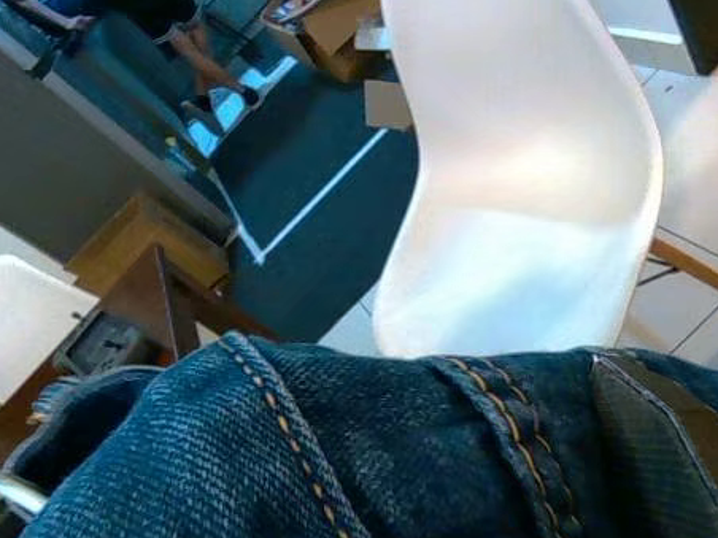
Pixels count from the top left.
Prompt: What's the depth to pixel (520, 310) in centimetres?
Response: 83.9 cm

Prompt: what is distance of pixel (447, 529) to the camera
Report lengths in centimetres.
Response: 7.9 cm

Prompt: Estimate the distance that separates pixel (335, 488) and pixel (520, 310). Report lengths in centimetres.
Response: 79.2 cm

